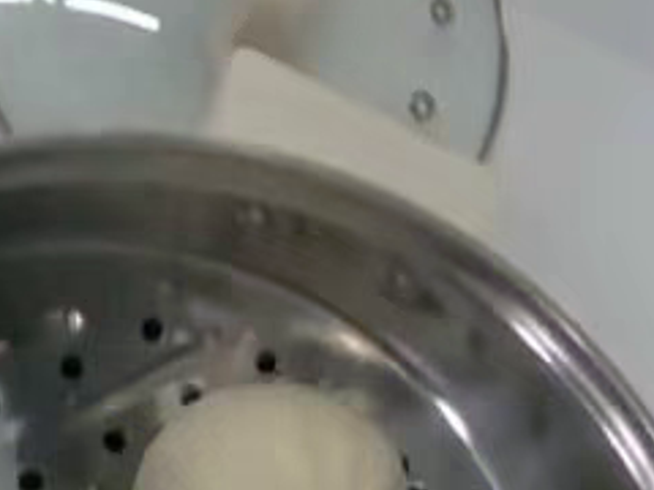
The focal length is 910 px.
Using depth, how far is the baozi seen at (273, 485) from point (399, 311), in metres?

Estimated: 0.06 m.

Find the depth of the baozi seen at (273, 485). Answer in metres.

That's 0.23 m.

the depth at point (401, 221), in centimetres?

The depth is 22 cm.

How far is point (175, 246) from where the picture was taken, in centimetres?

Roughly 23 cm from the viewpoint.

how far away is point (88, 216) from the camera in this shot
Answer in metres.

It's roughly 0.22 m from the lens.

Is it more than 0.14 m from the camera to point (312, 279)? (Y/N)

Y

